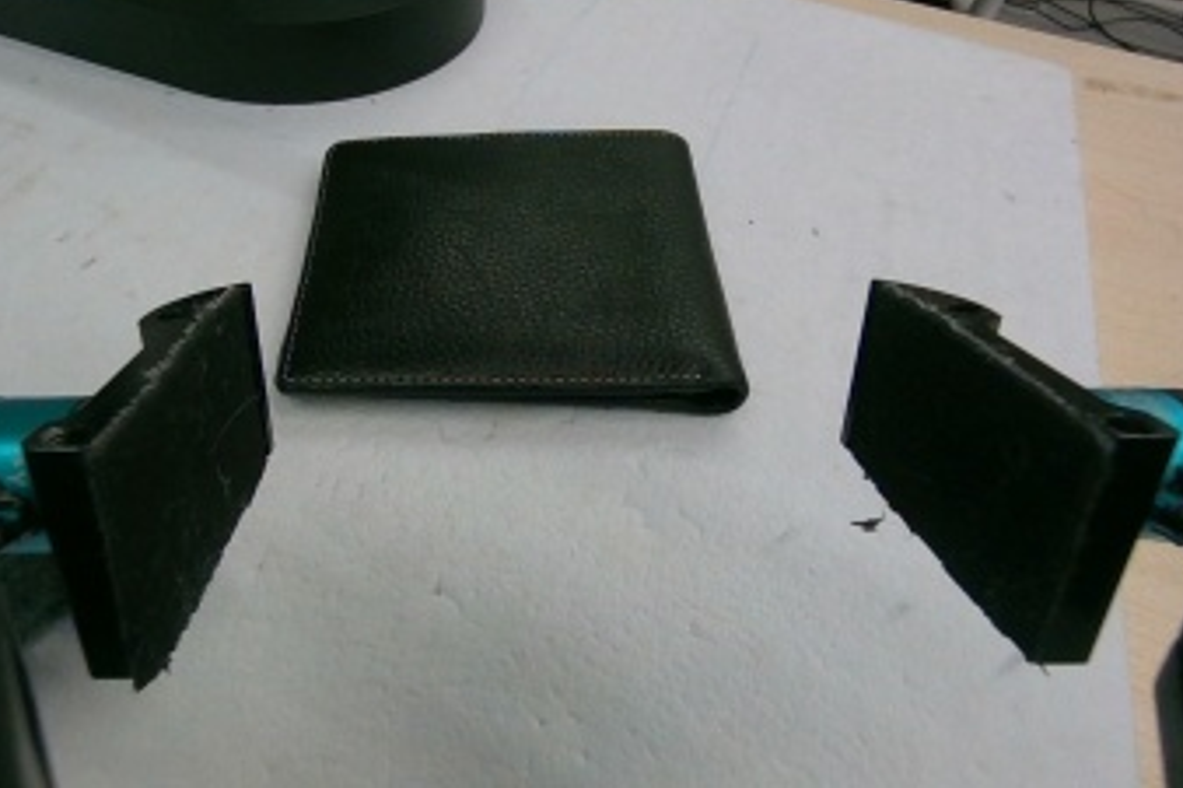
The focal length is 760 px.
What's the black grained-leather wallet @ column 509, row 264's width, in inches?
around 4.4 inches
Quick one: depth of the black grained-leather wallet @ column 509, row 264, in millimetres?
around 202 millimetres
